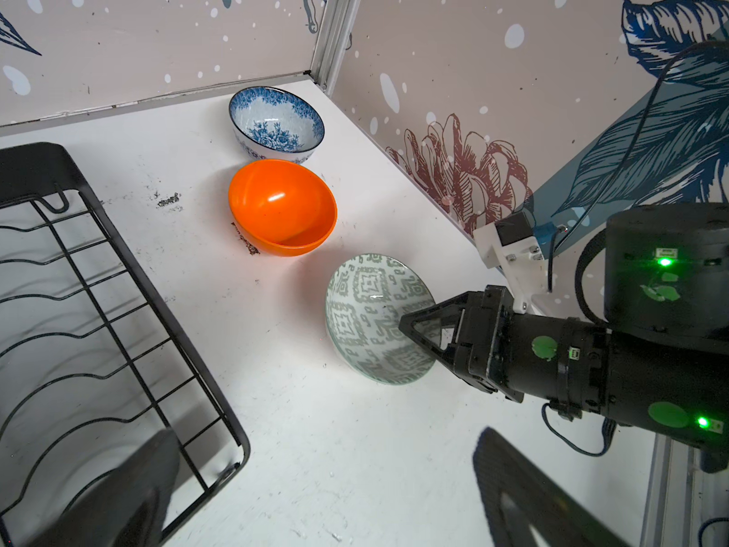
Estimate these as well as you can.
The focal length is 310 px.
### To centre the dish rack seen at 44,361, which direction would be productive to pan, right or left?
left

### A person stands in front of the camera, facing it. Which of their hands, right or left, is nearer to the dish rack seen at 44,361?
right

